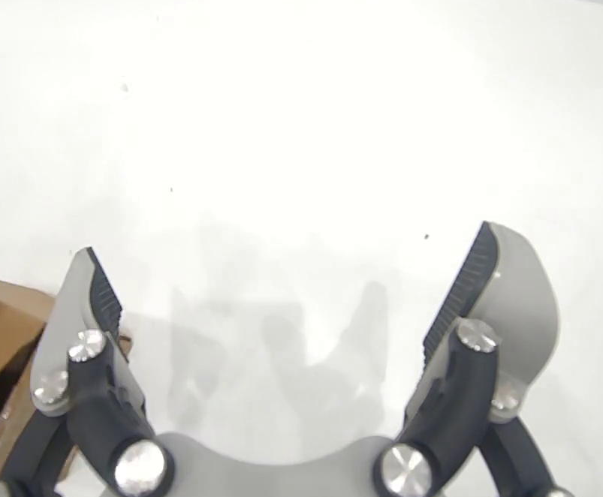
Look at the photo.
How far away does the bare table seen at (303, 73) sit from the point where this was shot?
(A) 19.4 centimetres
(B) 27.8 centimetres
B
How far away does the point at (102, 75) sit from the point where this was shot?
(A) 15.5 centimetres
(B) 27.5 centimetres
B
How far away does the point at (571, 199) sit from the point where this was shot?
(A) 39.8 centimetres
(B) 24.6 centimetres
B
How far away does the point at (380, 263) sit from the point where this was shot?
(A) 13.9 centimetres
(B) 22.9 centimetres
B
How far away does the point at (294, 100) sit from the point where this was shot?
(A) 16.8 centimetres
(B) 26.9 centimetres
B
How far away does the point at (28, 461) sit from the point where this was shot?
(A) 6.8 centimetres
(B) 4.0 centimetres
A
